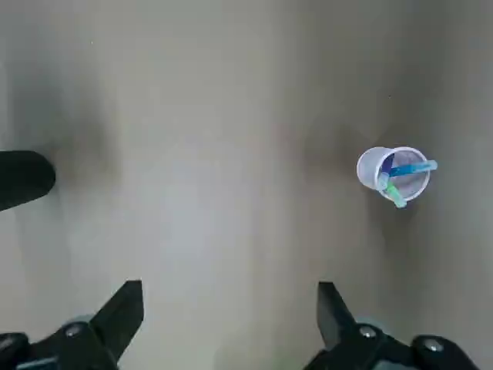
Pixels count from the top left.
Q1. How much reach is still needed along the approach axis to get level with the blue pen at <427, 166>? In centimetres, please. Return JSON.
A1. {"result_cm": 33.7}

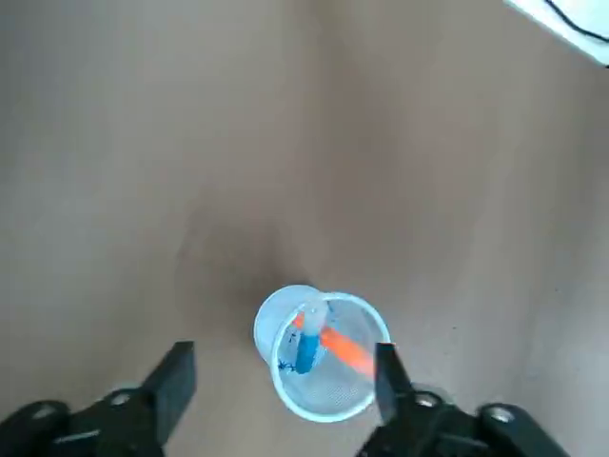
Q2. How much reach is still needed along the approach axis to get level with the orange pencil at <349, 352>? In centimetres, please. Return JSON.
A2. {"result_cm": 13.1}

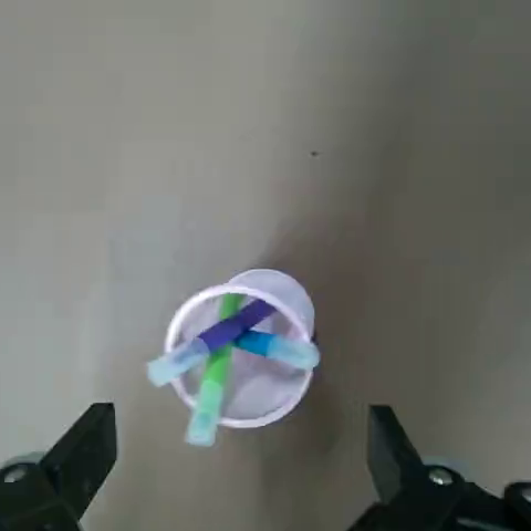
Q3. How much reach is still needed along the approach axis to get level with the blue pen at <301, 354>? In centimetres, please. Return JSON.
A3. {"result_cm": 9.2}

